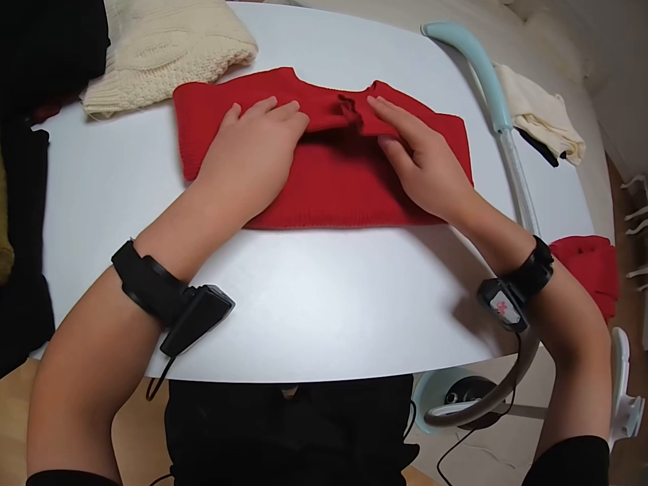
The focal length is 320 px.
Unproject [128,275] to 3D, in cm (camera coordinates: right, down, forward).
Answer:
(-14.5, 2.4, 20.2)

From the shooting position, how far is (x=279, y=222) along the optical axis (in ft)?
0.990

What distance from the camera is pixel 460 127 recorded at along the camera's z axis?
16.07 inches

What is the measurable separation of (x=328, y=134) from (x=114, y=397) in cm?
35.6

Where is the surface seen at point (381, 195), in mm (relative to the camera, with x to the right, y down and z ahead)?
(63, -52, 339)

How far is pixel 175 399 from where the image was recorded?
40.9 cm

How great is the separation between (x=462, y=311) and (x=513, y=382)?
0.522ft

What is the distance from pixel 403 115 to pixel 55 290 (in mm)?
417

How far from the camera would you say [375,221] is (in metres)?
0.330

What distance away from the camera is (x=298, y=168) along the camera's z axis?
0.328m

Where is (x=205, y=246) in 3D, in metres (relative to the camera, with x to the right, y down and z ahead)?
(-0.090, 0.002, 0.230)

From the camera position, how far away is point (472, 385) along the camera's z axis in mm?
924

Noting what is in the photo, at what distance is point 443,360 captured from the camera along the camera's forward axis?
32.8 centimetres

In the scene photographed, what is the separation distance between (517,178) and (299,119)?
14.22 inches

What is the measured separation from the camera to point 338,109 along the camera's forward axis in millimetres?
346

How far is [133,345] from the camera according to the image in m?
0.207

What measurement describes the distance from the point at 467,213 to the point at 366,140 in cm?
15.3
